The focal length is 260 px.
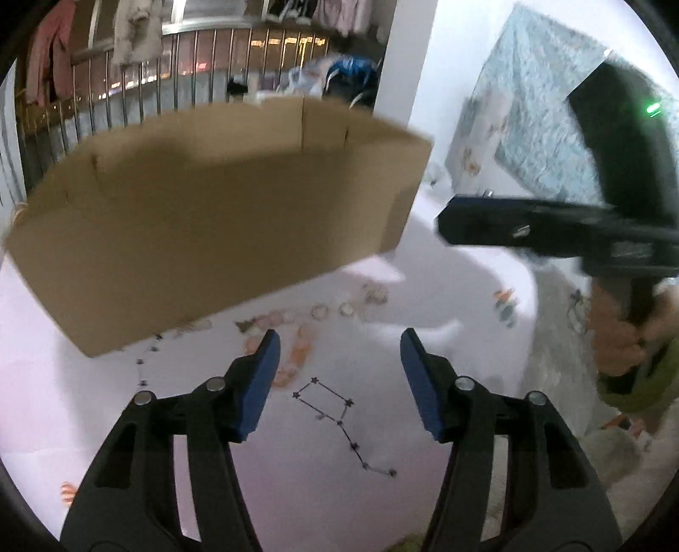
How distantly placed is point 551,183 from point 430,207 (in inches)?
53.62

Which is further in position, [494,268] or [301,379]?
[494,268]

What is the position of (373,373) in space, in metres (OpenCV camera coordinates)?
(0.021, 0.067, 0.160)

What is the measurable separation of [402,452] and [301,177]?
178 millimetres

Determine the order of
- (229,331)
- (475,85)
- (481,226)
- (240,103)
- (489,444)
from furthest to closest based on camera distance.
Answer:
1. (475,85)
2. (240,103)
3. (229,331)
4. (481,226)
5. (489,444)

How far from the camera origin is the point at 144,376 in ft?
0.406

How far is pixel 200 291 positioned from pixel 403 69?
142.9 cm

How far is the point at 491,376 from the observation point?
0.168 meters

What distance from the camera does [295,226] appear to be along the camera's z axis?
6.89 inches

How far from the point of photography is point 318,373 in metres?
0.155

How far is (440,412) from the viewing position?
0.065 m

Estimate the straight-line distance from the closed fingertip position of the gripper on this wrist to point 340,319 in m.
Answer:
0.057

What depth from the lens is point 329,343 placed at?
172mm

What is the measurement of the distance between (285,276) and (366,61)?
5.747 ft

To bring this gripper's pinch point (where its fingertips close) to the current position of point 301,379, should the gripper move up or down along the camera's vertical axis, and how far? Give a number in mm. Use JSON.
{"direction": "down", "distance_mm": 32}

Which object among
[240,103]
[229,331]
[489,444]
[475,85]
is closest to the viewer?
[489,444]

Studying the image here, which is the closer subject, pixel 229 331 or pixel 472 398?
pixel 472 398

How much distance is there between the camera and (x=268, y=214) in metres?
0.158

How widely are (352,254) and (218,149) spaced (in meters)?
0.238

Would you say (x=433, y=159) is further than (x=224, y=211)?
Yes

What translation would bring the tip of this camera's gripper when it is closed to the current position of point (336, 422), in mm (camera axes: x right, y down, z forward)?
(-3, 53, 3)

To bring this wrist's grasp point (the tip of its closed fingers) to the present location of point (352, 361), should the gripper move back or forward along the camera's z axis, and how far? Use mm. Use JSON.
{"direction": "forward", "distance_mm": 34}

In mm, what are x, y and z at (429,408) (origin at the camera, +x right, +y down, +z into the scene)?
(28, 44, 72)

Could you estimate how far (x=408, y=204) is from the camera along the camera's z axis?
22.6cm

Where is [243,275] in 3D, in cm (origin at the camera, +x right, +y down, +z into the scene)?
(-6.9, 0.3, 17.6)

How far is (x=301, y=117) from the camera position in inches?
12.80

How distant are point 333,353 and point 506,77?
1.793m
